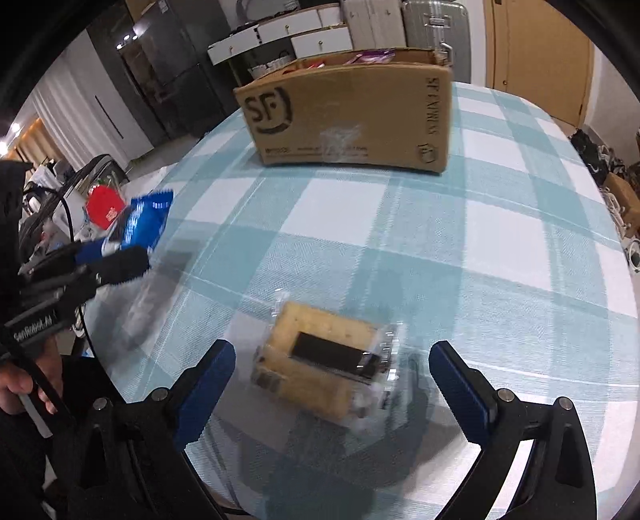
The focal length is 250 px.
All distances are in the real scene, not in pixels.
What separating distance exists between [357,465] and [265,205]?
226 millimetres

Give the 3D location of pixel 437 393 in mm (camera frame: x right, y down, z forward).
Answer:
(60, 66, 119)

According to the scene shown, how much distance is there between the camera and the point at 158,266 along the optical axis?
22.6 cm

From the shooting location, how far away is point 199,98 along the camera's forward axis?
1.383 m

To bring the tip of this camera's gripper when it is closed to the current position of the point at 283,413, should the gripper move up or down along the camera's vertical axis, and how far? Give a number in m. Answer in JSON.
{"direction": "down", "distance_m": 0.045}

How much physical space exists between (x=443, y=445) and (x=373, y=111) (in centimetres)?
24.0

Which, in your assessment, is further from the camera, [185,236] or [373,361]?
[185,236]

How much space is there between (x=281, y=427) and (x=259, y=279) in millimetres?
109

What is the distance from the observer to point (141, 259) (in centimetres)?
13.1

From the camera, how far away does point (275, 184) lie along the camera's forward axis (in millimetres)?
244

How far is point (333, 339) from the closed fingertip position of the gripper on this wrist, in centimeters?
0.5

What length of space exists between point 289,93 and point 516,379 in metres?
0.276

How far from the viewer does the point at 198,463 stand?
0.115 metres

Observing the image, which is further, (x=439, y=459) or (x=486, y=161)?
(x=486, y=161)

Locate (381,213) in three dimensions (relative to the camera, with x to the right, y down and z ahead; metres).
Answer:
(0.040, -0.052, 0.192)

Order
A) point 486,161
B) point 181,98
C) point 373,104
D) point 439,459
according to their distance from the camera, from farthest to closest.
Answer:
point 181,98 > point 486,161 > point 373,104 > point 439,459

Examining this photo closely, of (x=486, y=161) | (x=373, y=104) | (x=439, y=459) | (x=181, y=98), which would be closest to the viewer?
(x=439, y=459)

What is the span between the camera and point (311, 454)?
0.113m

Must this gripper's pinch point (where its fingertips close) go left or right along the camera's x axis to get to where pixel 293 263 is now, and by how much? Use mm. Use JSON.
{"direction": "left", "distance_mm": 30}

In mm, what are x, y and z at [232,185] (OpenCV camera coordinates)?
(-120, -110, 266)

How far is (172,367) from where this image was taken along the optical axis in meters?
0.160

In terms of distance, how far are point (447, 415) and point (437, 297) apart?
0.243 ft

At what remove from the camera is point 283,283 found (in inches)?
7.02

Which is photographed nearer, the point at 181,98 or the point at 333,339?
the point at 333,339

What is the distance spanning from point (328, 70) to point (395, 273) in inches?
6.65

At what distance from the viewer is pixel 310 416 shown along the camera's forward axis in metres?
0.126

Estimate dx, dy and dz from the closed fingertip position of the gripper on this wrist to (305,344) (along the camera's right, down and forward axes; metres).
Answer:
(-0.016, 0.001, 0.006)
